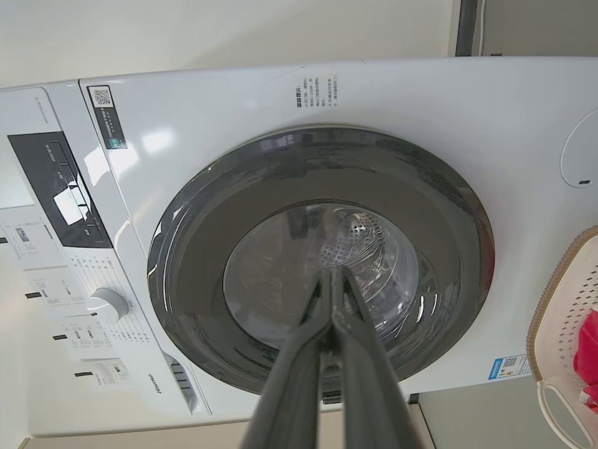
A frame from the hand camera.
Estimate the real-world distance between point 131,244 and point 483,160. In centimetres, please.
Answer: 46.6 centimetres
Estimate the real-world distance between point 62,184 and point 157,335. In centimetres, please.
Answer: 26.6 centimetres
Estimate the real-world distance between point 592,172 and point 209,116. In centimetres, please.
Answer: 48.1 centimetres
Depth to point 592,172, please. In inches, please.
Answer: 14.0 inches
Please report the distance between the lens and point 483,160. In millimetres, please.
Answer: 351 millimetres
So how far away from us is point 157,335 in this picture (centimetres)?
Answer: 51.5 centimetres
